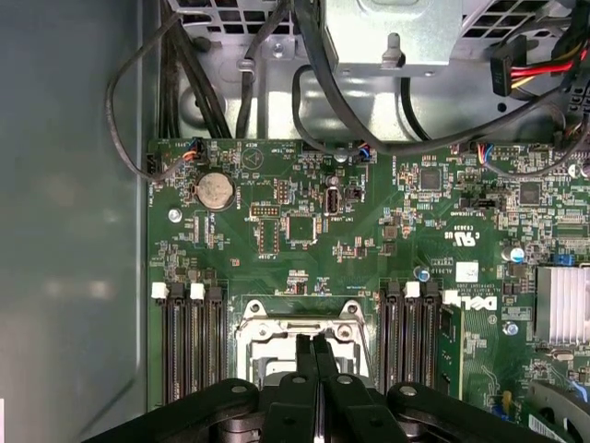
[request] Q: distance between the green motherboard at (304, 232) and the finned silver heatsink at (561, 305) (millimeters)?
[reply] About 151mm.
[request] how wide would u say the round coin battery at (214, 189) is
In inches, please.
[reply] About 0.9in.
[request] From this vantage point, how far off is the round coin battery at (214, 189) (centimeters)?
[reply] About 20.7cm.
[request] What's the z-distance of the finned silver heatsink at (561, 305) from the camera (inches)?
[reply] About 8.0in.
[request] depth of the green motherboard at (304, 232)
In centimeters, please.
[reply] About 21.4cm.
